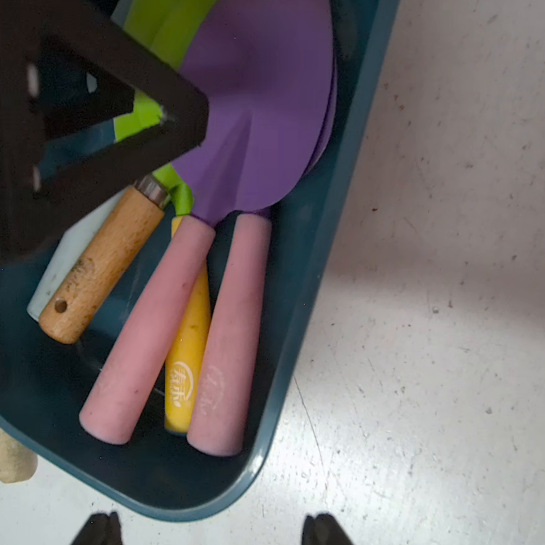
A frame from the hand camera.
> Between the claim that the purple shovel is further left than the wooden handle at (137, 213) and the claim that the wooden handle at (137, 213) is further left than the purple shovel, which is correct, the first claim or the second claim?
A. the second claim B. the first claim
A. the second claim
> If rows were numbered upward starting from the bottom edge, which of the wooden handle at (137, 213) or the purple shovel would be in a lower-numbered row?
A. the wooden handle B. the purple shovel
A. the wooden handle
> To slide the dark teal storage box at (30, 376) away from the centre of the photo, which side of it should I push, left or right?
A. right B. left
A. right
> Does the dark teal storage box at (30, 376) appear somewhere other than left of the photo's centre?
A. no B. yes
A. no
> If this photo were turned upside down, which would then appear higher in it: the wooden handle at (137, 213) or the purple shovel?
A. the purple shovel B. the wooden handle
B. the wooden handle
> If the image were rotated 180 degrees in its own plane, which side of the wooden handle at (137, 213) would the purple shovel be on, left or right?
A. right B. left
B. left
